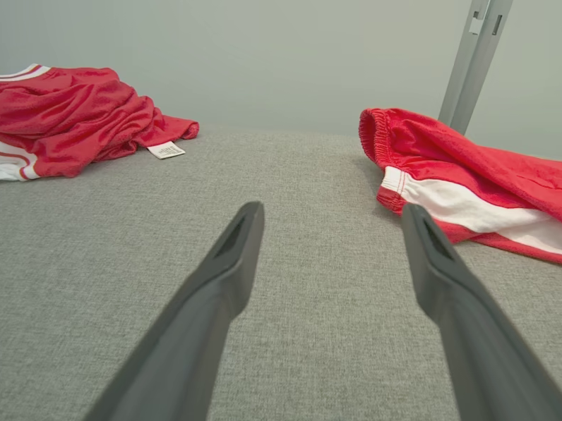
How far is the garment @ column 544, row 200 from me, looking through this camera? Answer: The camera sees the garment @ column 544, row 200 at a depth of 9.5 in.
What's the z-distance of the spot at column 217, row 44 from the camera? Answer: The spot at column 217, row 44 sits 25.8 in from the camera.
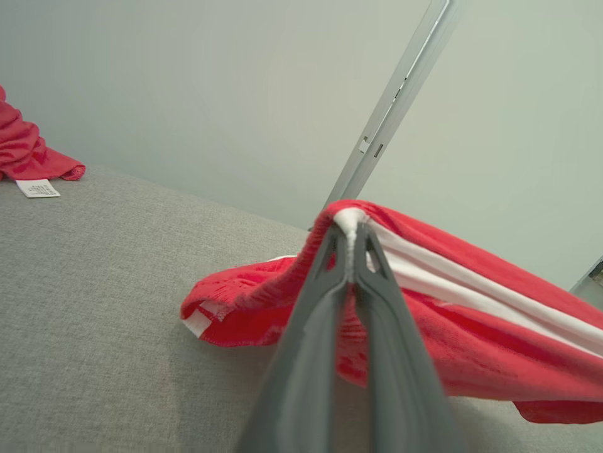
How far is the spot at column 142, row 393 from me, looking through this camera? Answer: The camera sees the spot at column 142, row 393 at a depth of 7.8 in.
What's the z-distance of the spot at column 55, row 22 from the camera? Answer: The spot at column 55, row 22 sits 21.6 in from the camera.
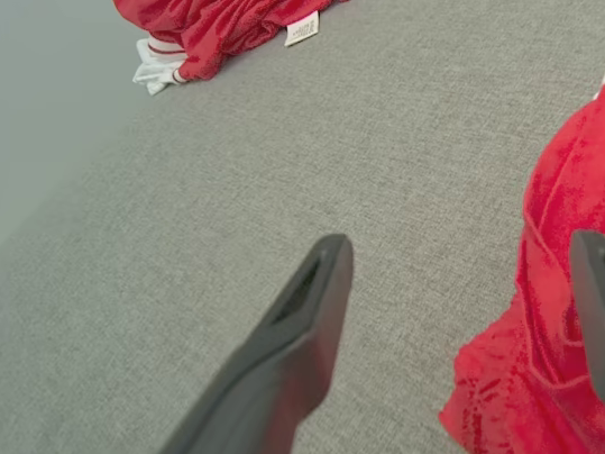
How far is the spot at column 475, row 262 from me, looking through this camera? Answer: The camera sees the spot at column 475, row 262 at a depth of 7.8 in.
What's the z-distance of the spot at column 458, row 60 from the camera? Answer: The spot at column 458, row 60 sits 10.9 in from the camera.
